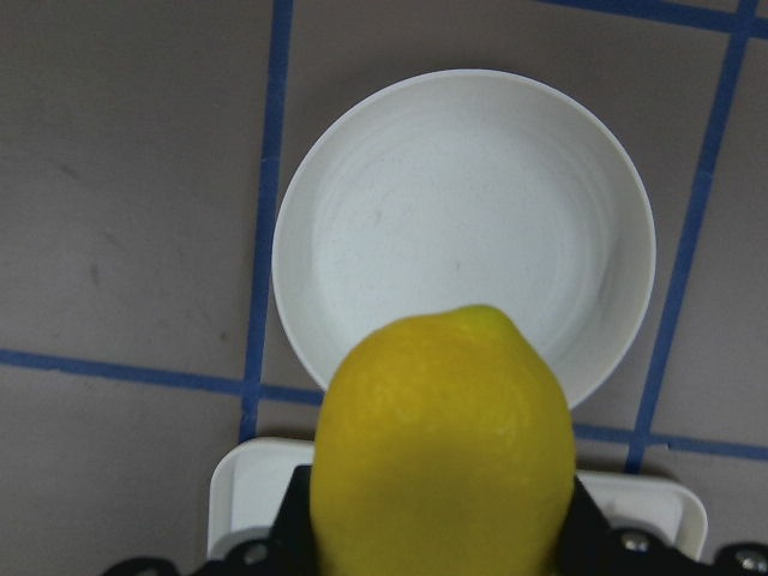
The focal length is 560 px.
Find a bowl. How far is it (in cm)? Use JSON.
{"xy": [468, 186], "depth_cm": 30.2}
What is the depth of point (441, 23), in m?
0.29
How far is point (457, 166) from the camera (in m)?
0.30
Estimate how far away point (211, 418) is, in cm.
33.8
